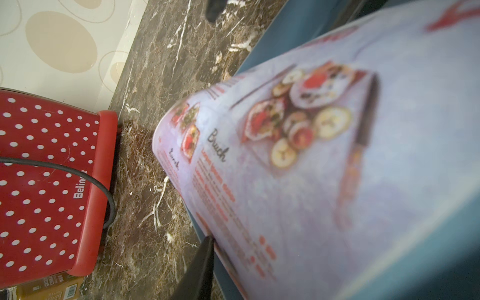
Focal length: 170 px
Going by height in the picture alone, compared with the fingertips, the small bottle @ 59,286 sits lower.
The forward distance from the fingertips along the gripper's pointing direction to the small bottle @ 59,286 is 3.7 in.
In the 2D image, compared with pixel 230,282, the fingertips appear higher.
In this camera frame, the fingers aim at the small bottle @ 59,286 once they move down.
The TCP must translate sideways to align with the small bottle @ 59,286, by 12.1 in to the left.
